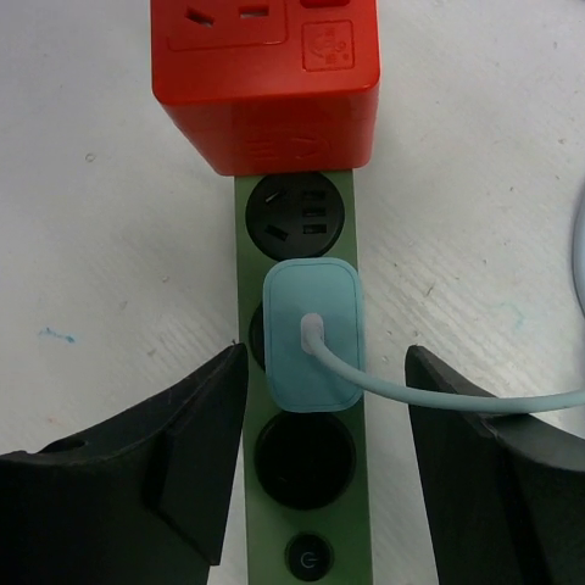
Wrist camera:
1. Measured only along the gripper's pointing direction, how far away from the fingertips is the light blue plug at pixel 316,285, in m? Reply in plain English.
The approach depth from the fingertips to the light blue plug at pixel 316,285 is about 0.005 m.
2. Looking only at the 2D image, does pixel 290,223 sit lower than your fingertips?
No.
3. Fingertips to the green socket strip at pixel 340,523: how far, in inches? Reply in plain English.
The gap from the gripper tips to the green socket strip at pixel 340,523 is around 2.5 in.
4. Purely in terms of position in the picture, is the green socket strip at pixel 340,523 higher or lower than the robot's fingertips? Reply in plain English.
The green socket strip at pixel 340,523 is lower in the picture.
